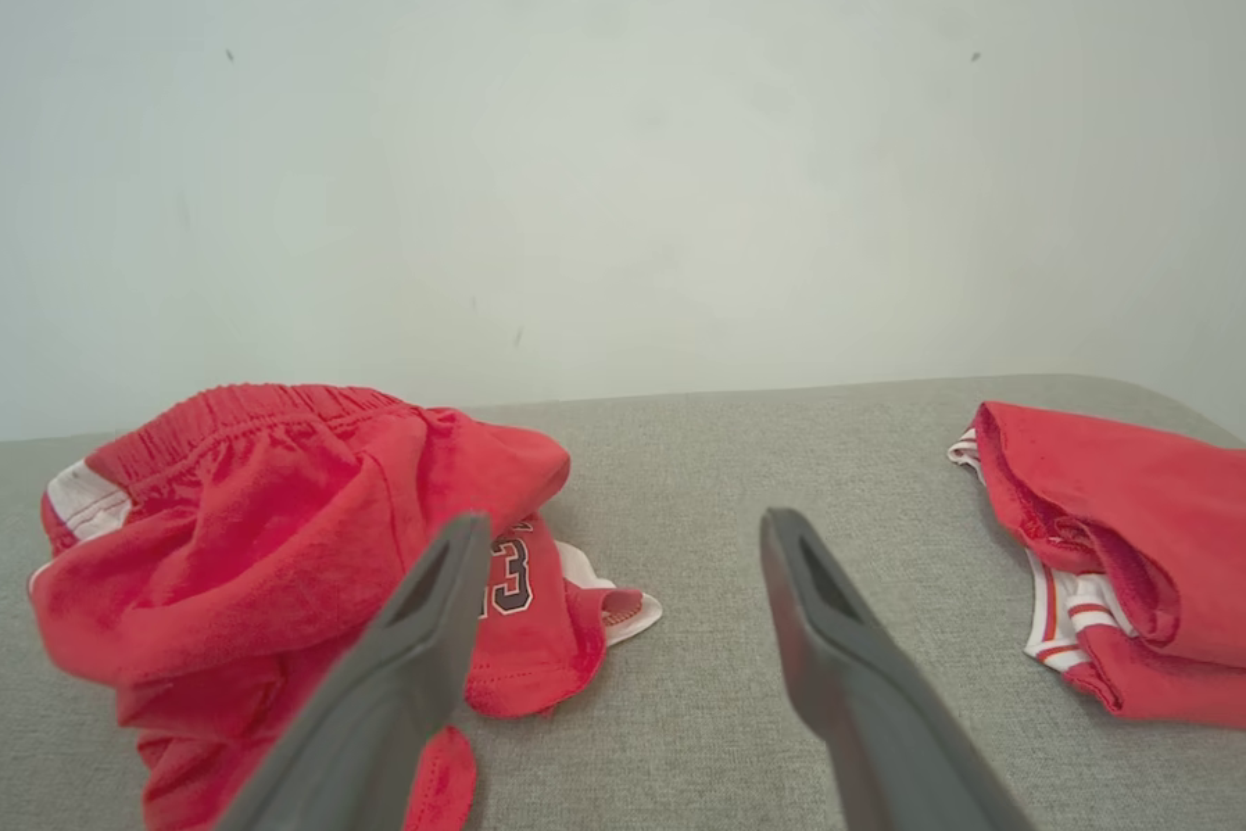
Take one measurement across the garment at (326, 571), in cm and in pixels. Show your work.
Physical size ≈ 15.8 cm
Endpoints: (83, 677), (568, 467)
Size in pixels = sqrt((568 - 83)^2 + (677 - 467)^2) = 529 px
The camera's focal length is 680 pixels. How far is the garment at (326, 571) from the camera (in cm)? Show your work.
Distance from the camera = focal length * physical size / size in pixels = 680 * 15.8 / 529 = 20.3 cm
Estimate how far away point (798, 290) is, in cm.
60.7
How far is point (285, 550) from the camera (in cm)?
18.7
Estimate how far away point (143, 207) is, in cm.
57.4
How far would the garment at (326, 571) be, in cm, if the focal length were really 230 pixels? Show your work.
Distance from the camera = focal length * physical size / size in pixels = 230 * 15.8 / 529 = 6.9 cm
